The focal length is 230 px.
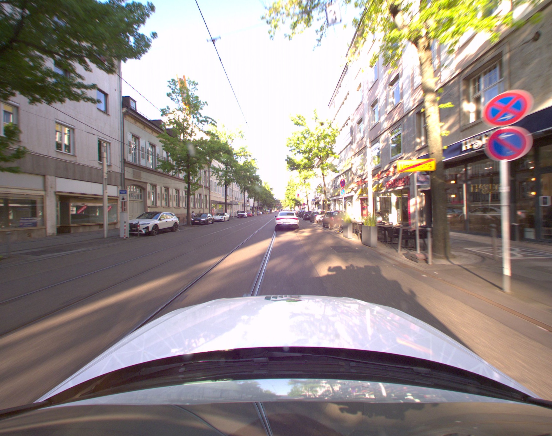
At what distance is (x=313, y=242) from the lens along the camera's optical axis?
10.4 m

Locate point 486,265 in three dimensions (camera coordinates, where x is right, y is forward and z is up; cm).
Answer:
(522, 555, -115)

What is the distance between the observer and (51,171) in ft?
47.1

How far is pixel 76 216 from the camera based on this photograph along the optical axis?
2040 cm

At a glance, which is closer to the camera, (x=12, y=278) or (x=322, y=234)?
(x=12, y=278)

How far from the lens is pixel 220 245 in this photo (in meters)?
10.1

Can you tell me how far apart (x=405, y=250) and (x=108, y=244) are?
13669mm

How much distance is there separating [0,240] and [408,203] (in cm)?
2322

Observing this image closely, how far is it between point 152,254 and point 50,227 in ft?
37.1

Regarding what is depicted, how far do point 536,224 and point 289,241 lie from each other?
29.7 feet

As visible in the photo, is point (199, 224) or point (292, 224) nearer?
point (292, 224)

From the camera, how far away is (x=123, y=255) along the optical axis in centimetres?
819

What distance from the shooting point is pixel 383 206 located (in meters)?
25.3

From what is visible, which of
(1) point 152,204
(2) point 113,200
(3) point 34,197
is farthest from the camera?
(1) point 152,204

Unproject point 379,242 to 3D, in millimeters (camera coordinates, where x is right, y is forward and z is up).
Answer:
(4778, 10386, -1097)

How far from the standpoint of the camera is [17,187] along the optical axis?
12.6 metres

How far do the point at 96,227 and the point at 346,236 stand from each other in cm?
1930

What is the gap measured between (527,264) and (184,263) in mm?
8819

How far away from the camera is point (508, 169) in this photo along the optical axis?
8381mm

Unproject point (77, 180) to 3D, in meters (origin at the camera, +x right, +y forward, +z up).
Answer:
(-14.06, 16.20, 2.63)

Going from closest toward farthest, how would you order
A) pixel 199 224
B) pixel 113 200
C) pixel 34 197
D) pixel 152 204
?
1. pixel 34 197
2. pixel 113 200
3. pixel 152 204
4. pixel 199 224

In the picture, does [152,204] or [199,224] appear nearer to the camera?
[152,204]

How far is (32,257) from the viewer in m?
8.28
